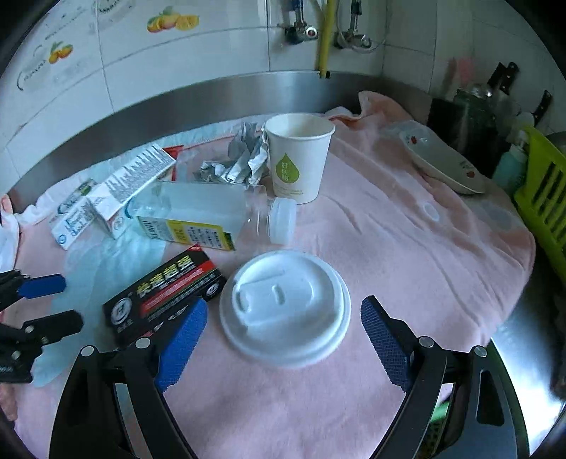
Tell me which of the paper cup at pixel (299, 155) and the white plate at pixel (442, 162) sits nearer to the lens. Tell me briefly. The paper cup is closer.
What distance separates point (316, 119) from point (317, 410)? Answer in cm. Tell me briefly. About 25.8 centimetres apart.
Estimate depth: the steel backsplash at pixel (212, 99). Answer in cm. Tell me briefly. Estimated at 33.6 centimetres.
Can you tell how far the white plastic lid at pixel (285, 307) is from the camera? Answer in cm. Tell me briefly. It's roughly 13.4 centimetres from the lens.
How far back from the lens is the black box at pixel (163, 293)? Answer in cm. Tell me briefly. I'd estimate 14.5 centimetres.
